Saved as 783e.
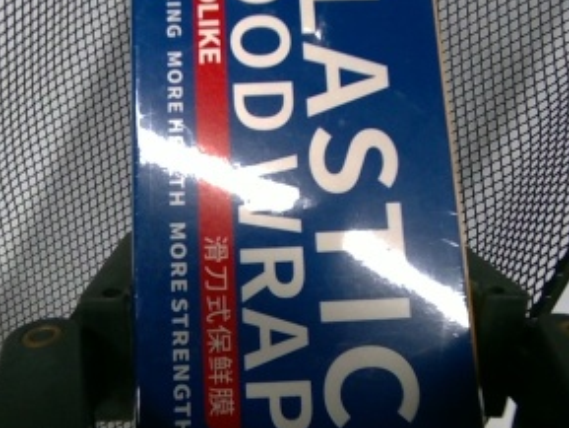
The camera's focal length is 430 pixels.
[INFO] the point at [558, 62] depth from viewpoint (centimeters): 17.0
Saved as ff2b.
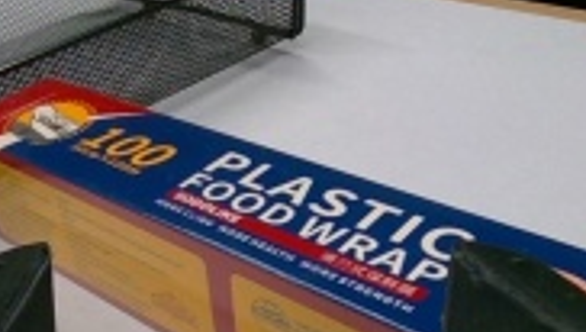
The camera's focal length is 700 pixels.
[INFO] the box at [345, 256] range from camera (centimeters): 18.4
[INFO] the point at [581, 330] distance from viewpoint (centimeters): 7.8
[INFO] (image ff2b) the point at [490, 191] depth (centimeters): 31.0
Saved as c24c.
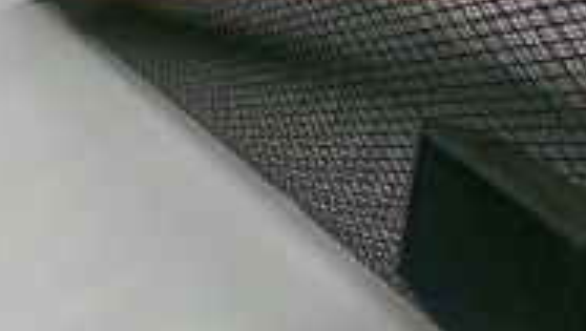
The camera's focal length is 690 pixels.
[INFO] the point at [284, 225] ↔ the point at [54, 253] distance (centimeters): 7.9
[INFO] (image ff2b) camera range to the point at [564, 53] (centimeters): 43.1
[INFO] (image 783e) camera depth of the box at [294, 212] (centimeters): 6.3
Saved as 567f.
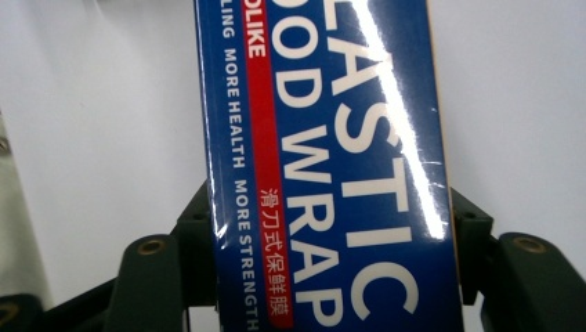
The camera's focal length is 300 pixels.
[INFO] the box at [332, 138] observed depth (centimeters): 6.9
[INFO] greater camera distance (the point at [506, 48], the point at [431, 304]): point at [506, 48]
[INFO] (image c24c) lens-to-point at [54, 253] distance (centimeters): 21.3
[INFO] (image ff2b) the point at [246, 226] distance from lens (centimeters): 19.7
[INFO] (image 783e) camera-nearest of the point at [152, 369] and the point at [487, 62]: point at [152, 369]
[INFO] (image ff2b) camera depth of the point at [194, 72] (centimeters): 38.0
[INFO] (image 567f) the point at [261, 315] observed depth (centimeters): 6.7
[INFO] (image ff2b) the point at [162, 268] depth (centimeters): 21.1
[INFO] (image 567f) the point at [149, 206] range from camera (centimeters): 19.9
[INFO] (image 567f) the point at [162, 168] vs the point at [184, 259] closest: point at [184, 259]
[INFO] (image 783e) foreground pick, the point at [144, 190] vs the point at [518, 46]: point at [144, 190]
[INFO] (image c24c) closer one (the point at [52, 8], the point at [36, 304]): point at [36, 304]
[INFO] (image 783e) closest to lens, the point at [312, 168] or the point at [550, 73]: point at [312, 168]
